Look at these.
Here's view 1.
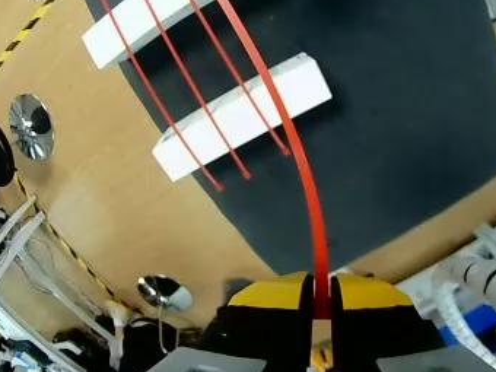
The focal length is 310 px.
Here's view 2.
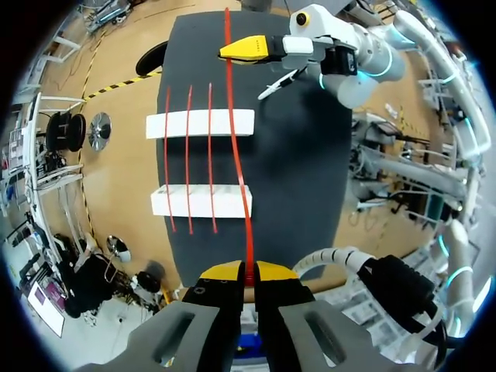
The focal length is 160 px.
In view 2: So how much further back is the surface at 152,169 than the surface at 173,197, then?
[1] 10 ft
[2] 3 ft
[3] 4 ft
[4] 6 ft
[2] 3 ft
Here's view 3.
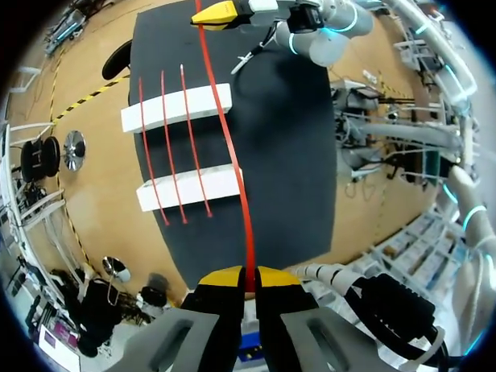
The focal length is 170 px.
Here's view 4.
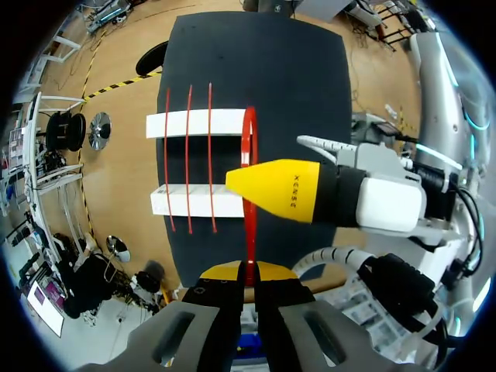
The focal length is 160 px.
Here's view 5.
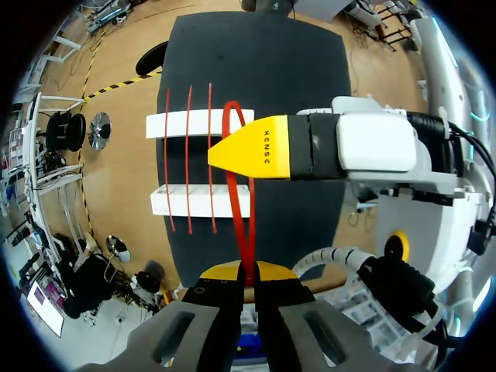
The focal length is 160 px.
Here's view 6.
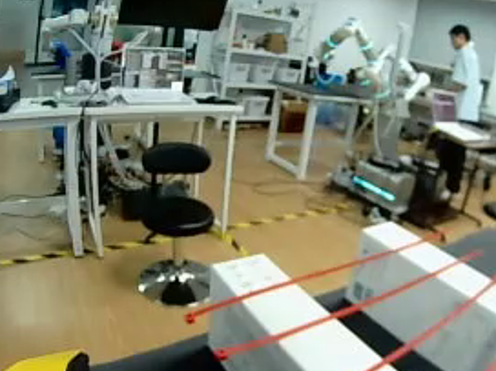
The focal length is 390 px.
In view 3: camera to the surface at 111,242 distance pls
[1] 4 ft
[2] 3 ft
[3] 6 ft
[1] 4 ft
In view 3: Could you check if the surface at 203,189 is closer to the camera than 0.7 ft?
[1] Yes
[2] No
[2] No
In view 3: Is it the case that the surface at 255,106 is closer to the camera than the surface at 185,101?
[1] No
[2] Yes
[1] No
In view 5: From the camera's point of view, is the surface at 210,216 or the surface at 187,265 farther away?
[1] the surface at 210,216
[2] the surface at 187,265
[2] the surface at 187,265
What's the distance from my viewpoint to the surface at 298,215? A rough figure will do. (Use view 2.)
2 ft
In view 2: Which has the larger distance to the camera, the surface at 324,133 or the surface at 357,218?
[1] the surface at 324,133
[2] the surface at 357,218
[2] the surface at 357,218
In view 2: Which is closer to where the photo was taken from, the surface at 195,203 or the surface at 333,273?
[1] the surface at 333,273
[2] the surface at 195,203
[2] the surface at 195,203
